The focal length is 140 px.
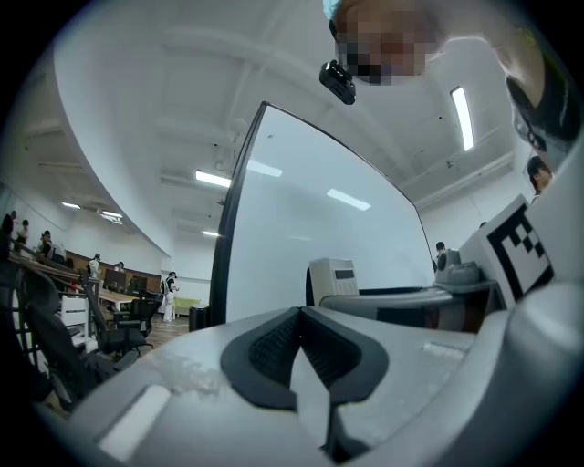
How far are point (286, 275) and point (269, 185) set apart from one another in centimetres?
16.7

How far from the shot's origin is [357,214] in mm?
374

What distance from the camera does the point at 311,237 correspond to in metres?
0.27

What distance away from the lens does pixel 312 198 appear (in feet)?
0.98

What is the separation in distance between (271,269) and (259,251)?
0.110 ft

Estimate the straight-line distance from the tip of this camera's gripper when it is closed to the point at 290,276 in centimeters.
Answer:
11.3

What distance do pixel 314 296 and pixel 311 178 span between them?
276 mm

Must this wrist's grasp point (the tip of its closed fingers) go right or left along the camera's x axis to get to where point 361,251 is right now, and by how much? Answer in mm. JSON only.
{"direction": "right", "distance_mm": 167}

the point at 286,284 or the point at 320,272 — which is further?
the point at 286,284

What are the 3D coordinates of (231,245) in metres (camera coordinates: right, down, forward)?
(-0.090, 0.015, 0.183)

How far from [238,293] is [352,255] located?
0.26 metres

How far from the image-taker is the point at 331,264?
0.13 meters

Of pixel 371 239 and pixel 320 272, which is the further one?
pixel 371 239

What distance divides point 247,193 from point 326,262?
0.17m

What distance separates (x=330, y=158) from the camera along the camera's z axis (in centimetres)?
39.3

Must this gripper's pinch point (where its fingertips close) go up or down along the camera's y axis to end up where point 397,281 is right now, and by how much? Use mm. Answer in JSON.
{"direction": "down", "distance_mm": 113}

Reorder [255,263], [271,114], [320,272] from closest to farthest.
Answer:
[320,272], [255,263], [271,114]

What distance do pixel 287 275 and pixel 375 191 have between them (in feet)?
1.61

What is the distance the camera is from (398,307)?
7.5 centimetres

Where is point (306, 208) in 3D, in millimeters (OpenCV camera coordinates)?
(23, -56, 281)

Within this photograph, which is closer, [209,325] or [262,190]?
[209,325]

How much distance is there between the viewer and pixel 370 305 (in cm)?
8.6

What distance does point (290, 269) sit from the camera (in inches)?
8.85

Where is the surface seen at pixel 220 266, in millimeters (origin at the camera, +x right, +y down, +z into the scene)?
(-98, 41, 166)

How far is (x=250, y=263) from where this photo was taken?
0.19m

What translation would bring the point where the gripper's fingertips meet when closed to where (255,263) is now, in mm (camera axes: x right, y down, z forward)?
(-66, -12, 88)

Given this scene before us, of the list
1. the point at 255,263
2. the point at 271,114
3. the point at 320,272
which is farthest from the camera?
the point at 271,114
